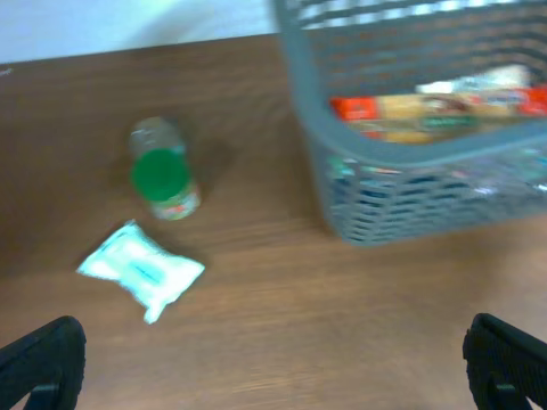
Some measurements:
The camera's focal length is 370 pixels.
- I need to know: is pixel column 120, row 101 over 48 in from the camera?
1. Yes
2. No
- 2. No
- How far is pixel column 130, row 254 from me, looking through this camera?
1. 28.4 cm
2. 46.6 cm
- 2. 46.6 cm
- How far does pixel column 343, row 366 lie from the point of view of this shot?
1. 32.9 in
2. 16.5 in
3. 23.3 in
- 2. 16.5 in
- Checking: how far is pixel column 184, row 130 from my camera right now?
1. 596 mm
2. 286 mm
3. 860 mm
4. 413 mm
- 1. 596 mm
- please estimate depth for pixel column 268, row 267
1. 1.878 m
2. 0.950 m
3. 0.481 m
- 3. 0.481 m
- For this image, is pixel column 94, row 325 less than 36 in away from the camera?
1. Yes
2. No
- 1. Yes
